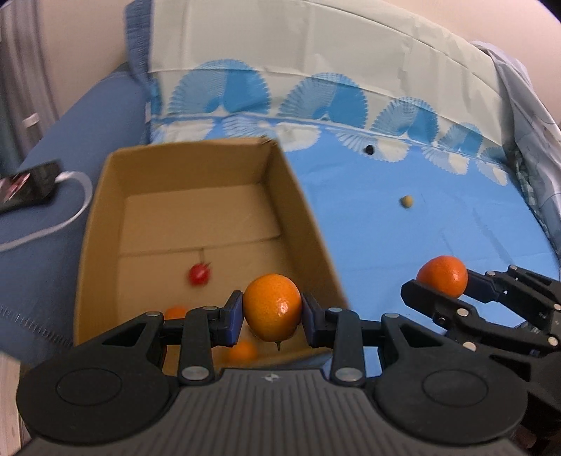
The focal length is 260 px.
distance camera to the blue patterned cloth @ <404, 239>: 49.4 centimeters.
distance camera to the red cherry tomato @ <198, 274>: 33.9 centimeters.
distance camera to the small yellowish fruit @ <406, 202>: 55.2 centimeters.
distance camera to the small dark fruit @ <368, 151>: 65.7 centimeters.
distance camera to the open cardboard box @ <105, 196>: 32.0 centimeters.
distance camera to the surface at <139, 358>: 6.2 centimeters.
